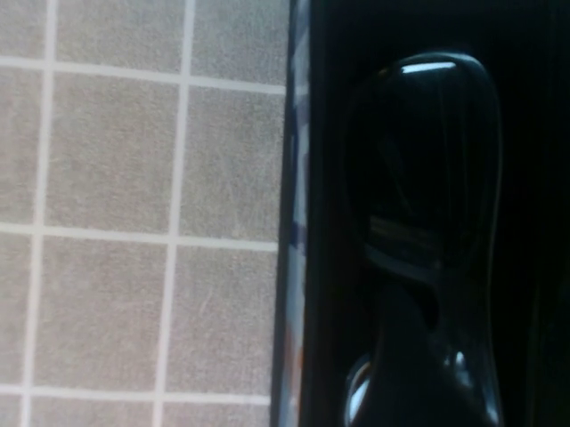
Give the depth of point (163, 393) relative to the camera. Around 0.170 metres
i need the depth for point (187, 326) Around 0.169 metres
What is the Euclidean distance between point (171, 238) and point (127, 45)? Around 0.060 metres
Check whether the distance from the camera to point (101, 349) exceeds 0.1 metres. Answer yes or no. Yes
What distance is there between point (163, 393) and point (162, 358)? Around 0.011 metres
